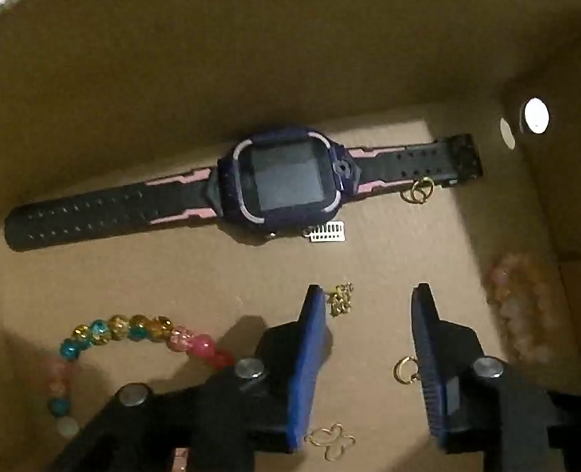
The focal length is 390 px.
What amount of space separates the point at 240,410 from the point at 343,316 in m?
0.094

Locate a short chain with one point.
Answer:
(340,299)

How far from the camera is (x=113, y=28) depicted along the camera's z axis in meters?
0.074

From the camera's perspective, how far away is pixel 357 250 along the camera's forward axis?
16.6cm

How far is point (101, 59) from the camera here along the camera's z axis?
0.082 metres

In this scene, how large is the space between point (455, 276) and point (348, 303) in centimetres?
5.4

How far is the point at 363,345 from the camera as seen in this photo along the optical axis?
0.160 meters

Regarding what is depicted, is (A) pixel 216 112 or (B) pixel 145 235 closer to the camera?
(A) pixel 216 112

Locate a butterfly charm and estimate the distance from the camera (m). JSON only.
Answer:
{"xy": [332, 440], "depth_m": 0.152}

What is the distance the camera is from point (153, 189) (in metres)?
0.152

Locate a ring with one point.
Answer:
[404,370]

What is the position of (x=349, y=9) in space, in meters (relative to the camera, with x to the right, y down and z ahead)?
(0.014, -0.062, 0.092)

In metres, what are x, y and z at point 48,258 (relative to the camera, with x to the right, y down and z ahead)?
(-0.108, 0.012, 0.146)

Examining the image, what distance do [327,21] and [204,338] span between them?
0.122 meters

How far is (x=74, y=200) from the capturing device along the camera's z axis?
14.8 centimetres

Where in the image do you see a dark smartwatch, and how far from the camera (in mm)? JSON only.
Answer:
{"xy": [279, 184], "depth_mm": 151}

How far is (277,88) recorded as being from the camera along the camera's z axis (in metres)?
0.126

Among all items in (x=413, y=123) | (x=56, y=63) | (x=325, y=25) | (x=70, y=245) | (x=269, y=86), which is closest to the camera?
(x=56, y=63)

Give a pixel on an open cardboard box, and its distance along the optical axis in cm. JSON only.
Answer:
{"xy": [303, 53], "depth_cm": 10.9}

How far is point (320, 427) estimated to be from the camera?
0.152 metres

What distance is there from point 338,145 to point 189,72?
78mm

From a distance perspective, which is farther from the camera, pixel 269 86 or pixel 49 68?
pixel 269 86

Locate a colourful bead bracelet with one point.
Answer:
[133,329]
